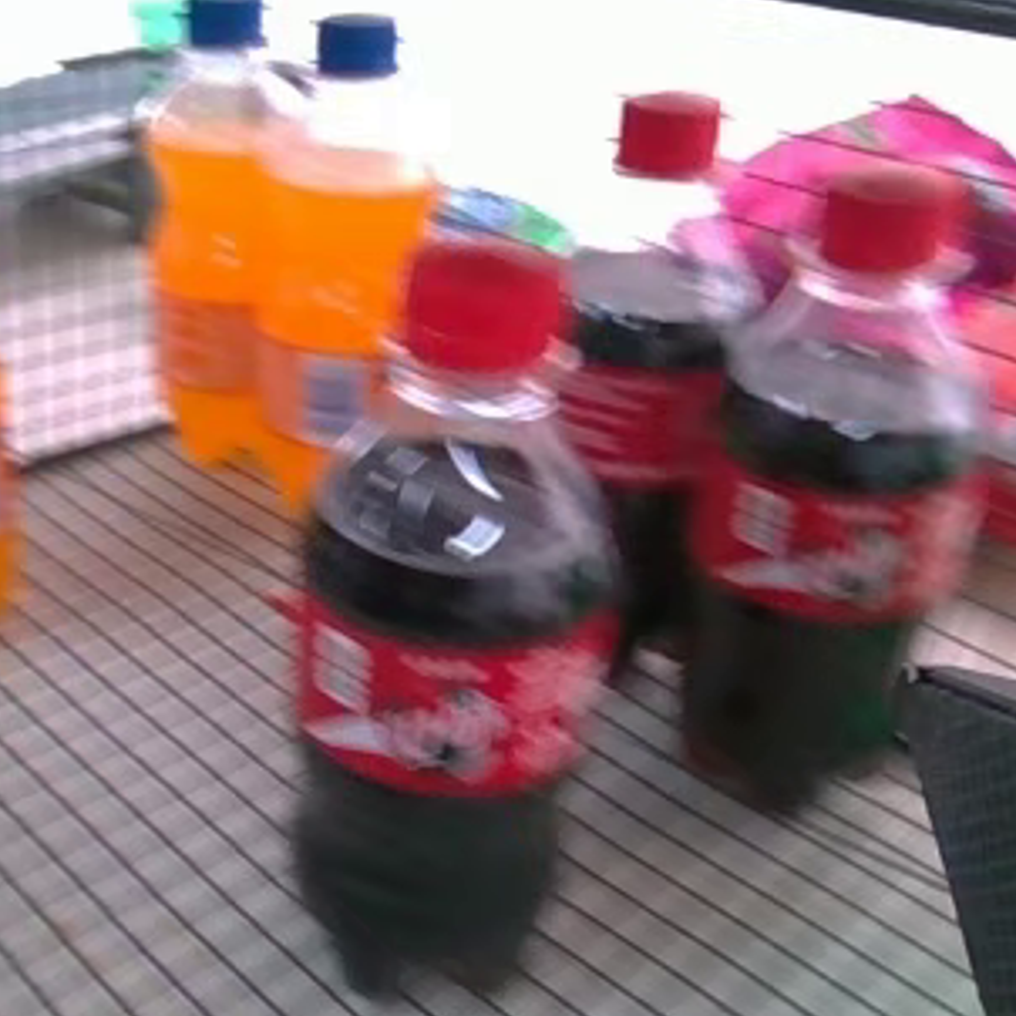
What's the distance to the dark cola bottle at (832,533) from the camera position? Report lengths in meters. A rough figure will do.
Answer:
I'd estimate 0.30 meters.
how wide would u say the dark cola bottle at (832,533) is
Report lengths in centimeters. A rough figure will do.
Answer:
Roughly 6 centimeters.
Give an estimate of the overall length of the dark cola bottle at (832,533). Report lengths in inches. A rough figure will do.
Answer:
Around 6 inches, longest side.
